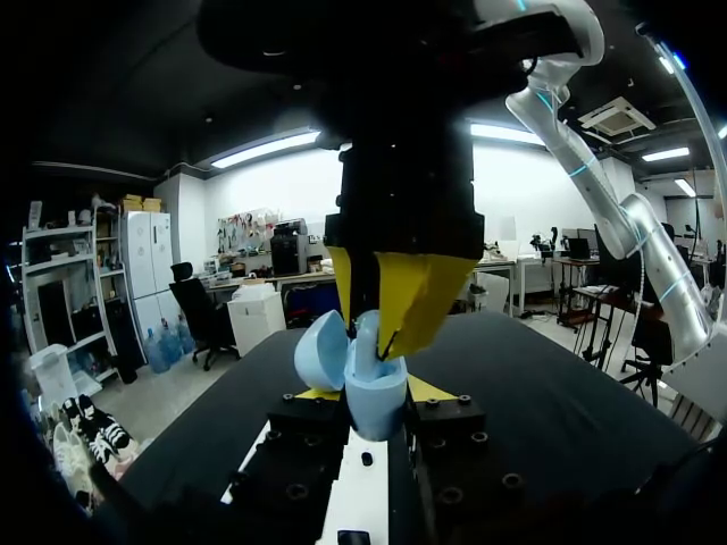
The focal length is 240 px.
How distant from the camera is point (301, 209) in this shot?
9.832 feet

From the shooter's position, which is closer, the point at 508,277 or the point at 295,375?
the point at 295,375

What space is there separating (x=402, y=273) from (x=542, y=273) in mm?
3835

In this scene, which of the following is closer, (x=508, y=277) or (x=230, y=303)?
(x=230, y=303)

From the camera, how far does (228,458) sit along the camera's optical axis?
18.6cm

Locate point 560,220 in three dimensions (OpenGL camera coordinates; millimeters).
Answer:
(2791, 1012, -2839)

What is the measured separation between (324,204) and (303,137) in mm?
948

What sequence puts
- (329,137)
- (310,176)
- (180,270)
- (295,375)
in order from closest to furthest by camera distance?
1. (329,137)
2. (295,375)
3. (180,270)
4. (310,176)

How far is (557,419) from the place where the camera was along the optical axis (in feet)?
0.669

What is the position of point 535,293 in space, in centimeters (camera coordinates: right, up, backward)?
(235.2, -11.1, -308.5)

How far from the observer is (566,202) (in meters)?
2.801

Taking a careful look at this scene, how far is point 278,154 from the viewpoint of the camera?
291.9 cm

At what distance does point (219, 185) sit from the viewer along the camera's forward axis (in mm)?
2998

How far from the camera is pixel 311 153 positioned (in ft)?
9.546

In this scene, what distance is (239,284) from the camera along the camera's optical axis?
249.7 cm

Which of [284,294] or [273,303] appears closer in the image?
[273,303]

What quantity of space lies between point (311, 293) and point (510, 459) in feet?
8.869

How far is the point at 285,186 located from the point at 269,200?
0.301 metres

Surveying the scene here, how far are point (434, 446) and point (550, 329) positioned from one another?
280.5 centimetres

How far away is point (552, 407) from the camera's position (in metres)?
0.229

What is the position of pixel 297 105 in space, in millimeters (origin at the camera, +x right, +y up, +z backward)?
(-1072, 2341, -2307)

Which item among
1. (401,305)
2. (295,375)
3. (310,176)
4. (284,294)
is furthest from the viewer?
(310,176)

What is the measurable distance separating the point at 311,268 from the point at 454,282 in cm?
280.9
